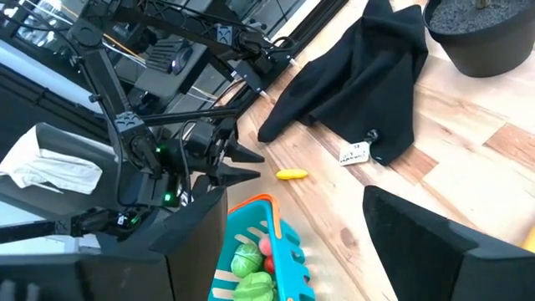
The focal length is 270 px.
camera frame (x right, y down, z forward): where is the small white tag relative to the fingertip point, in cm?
(12.1, -1.7, 31.9)
